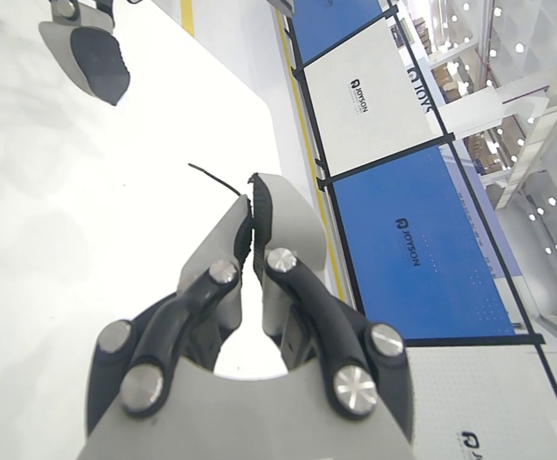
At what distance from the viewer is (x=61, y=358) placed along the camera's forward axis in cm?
21.8

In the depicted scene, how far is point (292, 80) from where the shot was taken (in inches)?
103.27

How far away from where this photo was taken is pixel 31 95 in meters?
0.226

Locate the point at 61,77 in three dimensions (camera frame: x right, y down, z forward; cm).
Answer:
(-22.4, -15.9, 25.2)

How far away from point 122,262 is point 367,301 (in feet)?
7.603

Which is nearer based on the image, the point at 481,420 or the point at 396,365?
the point at 396,365

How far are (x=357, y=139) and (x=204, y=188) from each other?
2333 mm

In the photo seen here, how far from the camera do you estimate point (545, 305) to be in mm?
6038

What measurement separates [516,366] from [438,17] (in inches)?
245.99

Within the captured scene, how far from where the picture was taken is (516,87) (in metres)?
4.540

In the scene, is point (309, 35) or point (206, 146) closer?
point (206, 146)

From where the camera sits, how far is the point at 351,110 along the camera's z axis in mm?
2495

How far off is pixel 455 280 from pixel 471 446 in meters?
0.944

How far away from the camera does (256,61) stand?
81.91 inches

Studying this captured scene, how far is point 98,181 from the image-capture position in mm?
268

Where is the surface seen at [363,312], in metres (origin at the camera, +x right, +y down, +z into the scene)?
(0.675, 0.632, 2.367)

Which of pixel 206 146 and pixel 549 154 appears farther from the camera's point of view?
pixel 549 154
